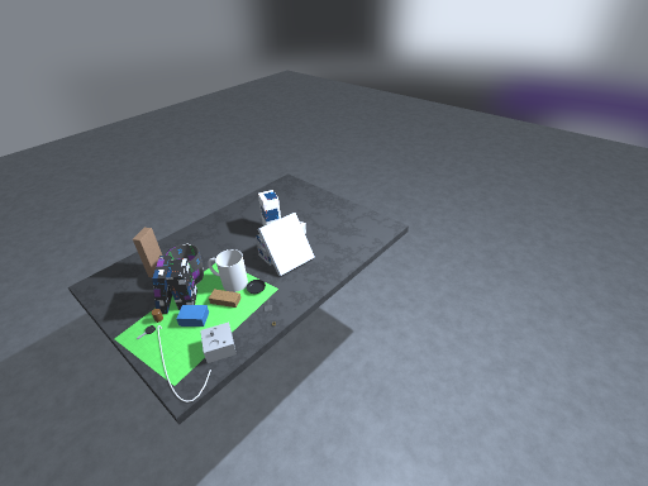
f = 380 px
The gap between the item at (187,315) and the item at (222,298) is 3.0 cm.
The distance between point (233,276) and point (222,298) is 6.5 cm.
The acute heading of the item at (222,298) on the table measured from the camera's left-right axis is 13°.
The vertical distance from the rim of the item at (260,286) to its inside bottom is 1.0 cm.
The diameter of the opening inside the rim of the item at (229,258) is 7.1 cm.
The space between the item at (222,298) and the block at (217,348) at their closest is 8.3 cm.
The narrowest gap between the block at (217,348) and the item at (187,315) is 4.6 cm.
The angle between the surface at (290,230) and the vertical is 35°.
